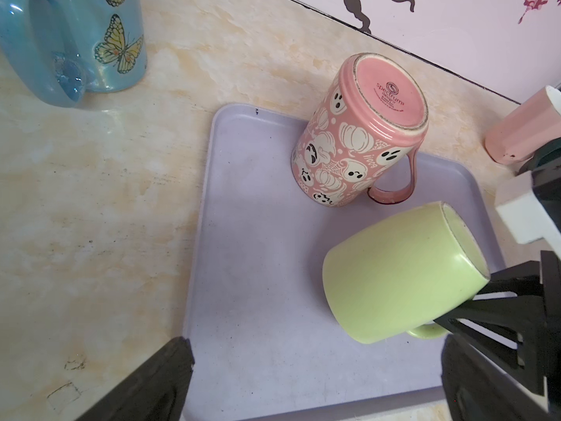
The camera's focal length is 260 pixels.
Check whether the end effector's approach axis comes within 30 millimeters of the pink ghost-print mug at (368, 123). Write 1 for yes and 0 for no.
0
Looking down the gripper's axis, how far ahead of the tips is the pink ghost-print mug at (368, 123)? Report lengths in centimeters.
I'd say 13 centimeters.
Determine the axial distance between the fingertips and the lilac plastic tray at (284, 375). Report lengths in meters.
Estimated 0.06 meters.
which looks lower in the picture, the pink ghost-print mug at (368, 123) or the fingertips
The fingertips are lower in the picture.
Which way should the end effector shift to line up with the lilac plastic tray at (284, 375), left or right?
Confirmed: left.
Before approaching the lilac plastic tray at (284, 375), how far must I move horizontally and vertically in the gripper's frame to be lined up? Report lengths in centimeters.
It's 2 centimeters to the left and 11 centimeters down.
